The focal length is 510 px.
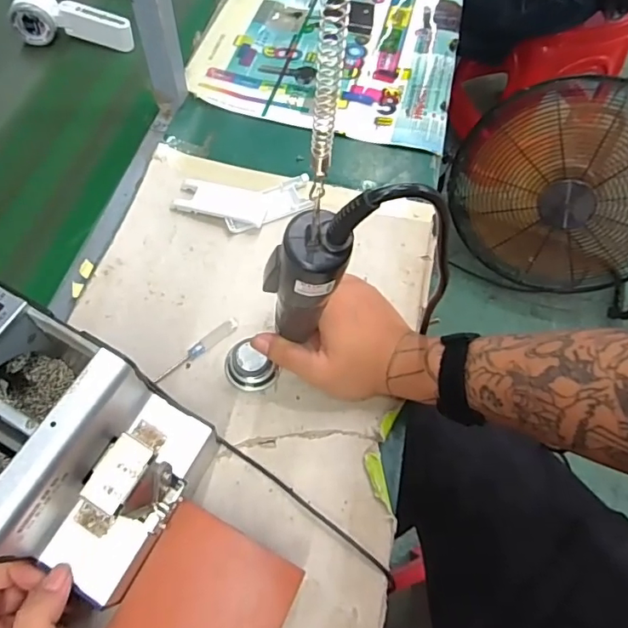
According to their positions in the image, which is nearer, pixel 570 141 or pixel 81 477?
pixel 81 477

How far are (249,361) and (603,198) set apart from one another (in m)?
1.171

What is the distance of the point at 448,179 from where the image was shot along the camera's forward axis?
49.83 inches

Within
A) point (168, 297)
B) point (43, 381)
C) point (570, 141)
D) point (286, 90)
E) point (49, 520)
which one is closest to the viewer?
point (49, 520)

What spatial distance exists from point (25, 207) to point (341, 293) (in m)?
0.382

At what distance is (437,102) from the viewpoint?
24.91 inches

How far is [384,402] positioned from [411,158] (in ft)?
0.964

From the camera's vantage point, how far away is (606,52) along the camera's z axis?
128.6 cm

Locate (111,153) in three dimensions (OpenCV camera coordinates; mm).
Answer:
(-253, -200, 597)

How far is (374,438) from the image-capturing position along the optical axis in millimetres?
449

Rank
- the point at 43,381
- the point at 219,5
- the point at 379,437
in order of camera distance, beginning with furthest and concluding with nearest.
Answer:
the point at 219,5
the point at 379,437
the point at 43,381

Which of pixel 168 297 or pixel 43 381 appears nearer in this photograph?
pixel 43 381

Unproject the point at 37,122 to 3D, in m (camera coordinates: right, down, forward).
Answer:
(-0.351, -0.243, 0.601)

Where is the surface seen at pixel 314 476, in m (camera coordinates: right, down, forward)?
(-0.002, 0.130, 0.437)

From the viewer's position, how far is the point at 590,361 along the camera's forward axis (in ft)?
1.092

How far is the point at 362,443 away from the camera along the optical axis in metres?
0.448

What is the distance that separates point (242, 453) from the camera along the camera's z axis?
1.437ft

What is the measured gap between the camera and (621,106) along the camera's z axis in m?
1.073

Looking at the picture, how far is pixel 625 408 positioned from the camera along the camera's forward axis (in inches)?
12.34

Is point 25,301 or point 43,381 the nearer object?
point 25,301

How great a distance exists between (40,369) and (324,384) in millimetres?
221

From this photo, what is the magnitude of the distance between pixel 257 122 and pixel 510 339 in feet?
1.312

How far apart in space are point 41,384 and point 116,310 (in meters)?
0.118
